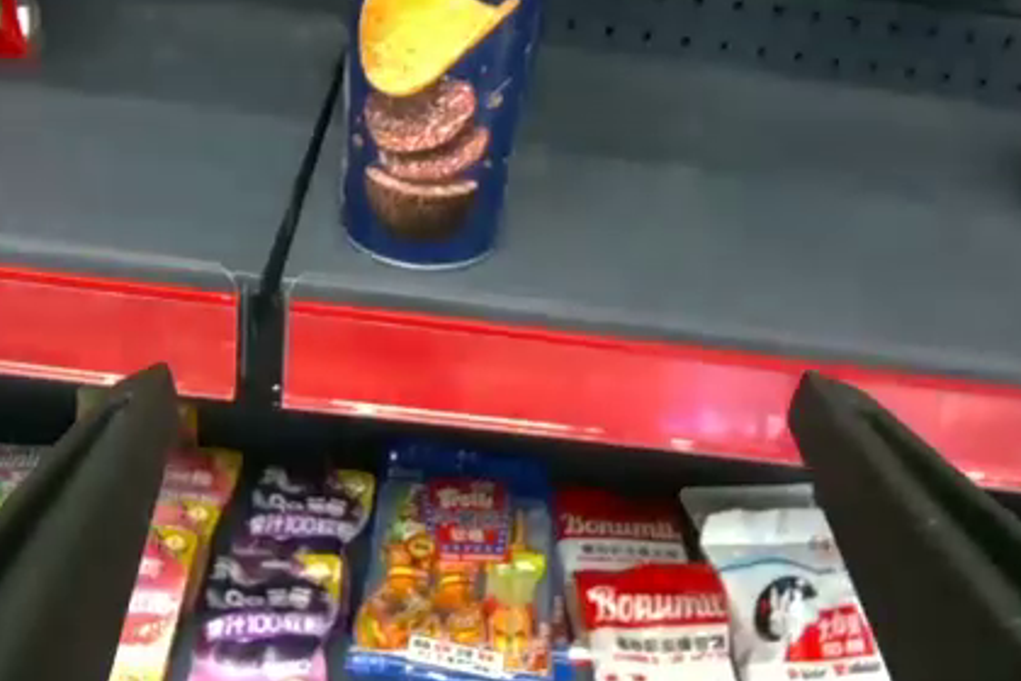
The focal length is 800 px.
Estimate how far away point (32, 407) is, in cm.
75.4
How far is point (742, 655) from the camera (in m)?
0.652
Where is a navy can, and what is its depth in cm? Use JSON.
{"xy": [443, 32], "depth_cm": 24.9}
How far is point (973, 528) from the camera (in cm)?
9.3
